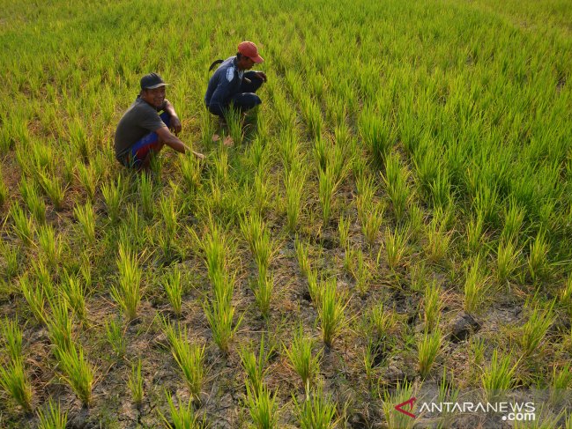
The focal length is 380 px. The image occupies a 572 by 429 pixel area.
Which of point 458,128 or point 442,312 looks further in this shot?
point 458,128

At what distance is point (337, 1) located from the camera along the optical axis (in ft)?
24.3

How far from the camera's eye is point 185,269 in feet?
6.49

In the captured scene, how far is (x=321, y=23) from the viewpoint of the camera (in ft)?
20.4

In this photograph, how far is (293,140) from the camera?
2808 millimetres

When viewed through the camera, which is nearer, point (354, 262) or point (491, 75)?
point (354, 262)

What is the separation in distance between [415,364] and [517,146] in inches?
70.2

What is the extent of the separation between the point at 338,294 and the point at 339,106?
1.93m

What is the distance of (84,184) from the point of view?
2544 millimetres

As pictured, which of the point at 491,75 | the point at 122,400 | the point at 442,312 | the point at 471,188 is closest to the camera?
the point at 122,400

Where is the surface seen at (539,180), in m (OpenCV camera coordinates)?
(1.47, -0.20, 2.17)

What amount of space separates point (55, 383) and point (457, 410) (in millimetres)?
1517

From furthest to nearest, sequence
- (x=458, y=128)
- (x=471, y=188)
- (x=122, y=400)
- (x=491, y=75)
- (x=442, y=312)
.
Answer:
(x=491, y=75) → (x=458, y=128) → (x=471, y=188) → (x=442, y=312) → (x=122, y=400)

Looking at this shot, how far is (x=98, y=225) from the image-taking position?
229 centimetres

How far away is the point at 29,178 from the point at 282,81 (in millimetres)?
2539

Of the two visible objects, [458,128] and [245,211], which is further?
[458,128]

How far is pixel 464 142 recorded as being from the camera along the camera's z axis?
2540mm

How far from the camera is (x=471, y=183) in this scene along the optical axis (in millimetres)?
2247

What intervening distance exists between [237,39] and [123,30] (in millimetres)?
2061

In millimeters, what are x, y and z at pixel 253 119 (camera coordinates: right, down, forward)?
(-289, -847, 3382)

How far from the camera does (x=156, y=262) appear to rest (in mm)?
2070

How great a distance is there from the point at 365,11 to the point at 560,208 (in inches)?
224

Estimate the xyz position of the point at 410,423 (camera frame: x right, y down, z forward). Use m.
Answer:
(0.41, 0.69, 1.25)
